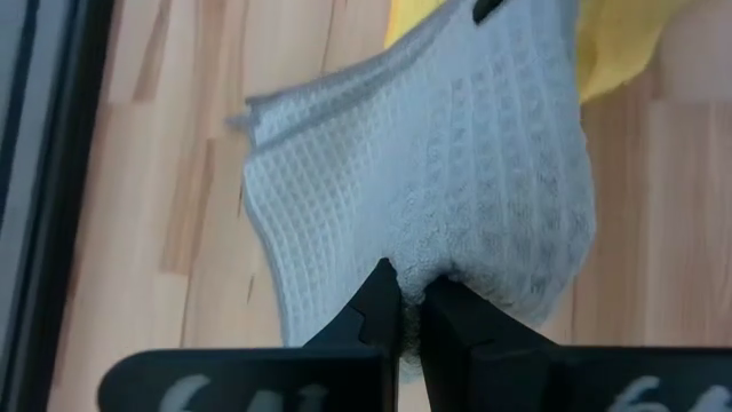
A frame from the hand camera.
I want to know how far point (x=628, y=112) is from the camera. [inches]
7.7
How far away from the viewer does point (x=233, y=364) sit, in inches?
1.4
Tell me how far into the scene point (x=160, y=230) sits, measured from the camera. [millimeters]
247
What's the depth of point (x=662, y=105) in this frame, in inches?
7.6
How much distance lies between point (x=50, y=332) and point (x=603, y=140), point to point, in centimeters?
36.8
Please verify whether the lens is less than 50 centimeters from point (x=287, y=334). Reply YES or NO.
YES
